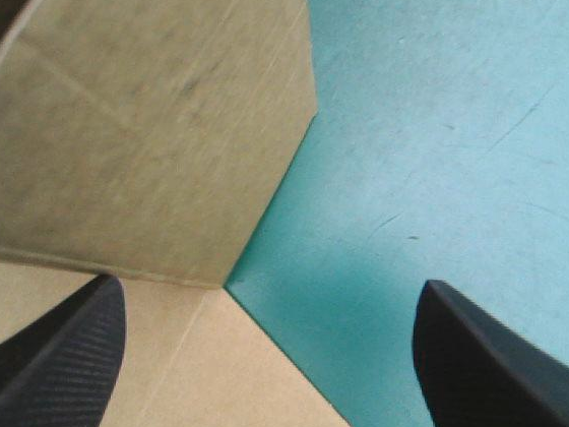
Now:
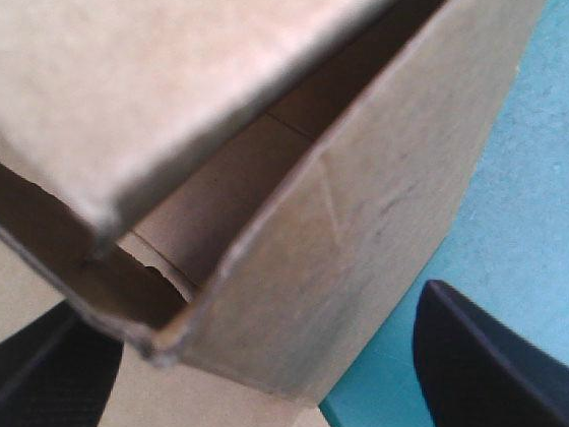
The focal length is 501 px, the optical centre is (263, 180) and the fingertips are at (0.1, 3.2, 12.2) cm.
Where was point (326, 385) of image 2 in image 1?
[221, 266]
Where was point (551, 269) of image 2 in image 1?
[405, 133]
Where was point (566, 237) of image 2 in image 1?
[415, 102]
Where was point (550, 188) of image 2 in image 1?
[398, 61]
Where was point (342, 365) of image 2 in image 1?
[233, 246]
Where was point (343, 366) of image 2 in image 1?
[235, 247]
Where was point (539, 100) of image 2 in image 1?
out of view
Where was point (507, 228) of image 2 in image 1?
[365, 102]
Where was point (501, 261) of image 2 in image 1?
[362, 133]
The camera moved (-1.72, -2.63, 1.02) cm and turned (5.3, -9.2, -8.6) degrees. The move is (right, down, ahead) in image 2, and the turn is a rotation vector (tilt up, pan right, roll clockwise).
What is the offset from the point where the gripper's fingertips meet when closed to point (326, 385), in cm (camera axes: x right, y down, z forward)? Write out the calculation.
In image 1: (221, 266)
Lens distortion: small
Without the rotation = (221, 266) rotated by (-5.3, 9.2, 8.6) degrees = (285, 313)
Disparity in y = 313 - 385 = -72 px
Pixels from centre = 313 - 180 = 133 px
Depth = (focal length * move down - pixels from centre * move ahead) / disparity = (501 * (-2.63) - 133 * 1.02) / (-72) = (-1317.63 - 135.66) / (-72) = -1453.29 / (-72) = 20.2 cm
Right of the camera = (x - centre x) * depth / focal length = (326 - 263) * 20.2 / 501 = 2.5 cm
Down from the camera = (y - centre y) * depth / focal length = (385 - 180) * 20.2 / 501 = 8.3 cm
Offset = (right, down, depth) - fingertips = (2.5, 8.3, 20.2) - (0.1, 3.2, 12.2) = (2.4, 5.1, 8.0) cm
Between the fingers? no
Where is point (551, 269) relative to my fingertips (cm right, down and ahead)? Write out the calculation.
In image 1: (405, 133)
Lens distortion: small
Without the rotation = (405, 133) rotated by (-5.3, 9.2, 8.6) degrees = (498, 207)
Disparity in y = 207 - 269 = -62 px
Pixels from centre = 207 - 180 = 27 px
Depth = (focal length * move down - pixels from centre * move ahead) / disparity = (501 * (-2.63) - 27 * 1.02) / (-62) = (-1317.63 - 27.54) / (-62) = -1345.17 / (-62) = 21.7 cm
Right of the camera = (x - centre x) * depth / focal length = (551 - 263) * 21.7 / 501 = 12.5 cm
Down from the camera = (y - centre y) * depth / focal length = (269 - 180) * 21.7 / 501 = 3.9 cm
Offset = (right, down, depth) - fingertips = (12.5, 3.9, 21.7) - (0.1, 3.2, 12.2) = (12.4, 0.7, 9.5) cm
Between the fingers? no
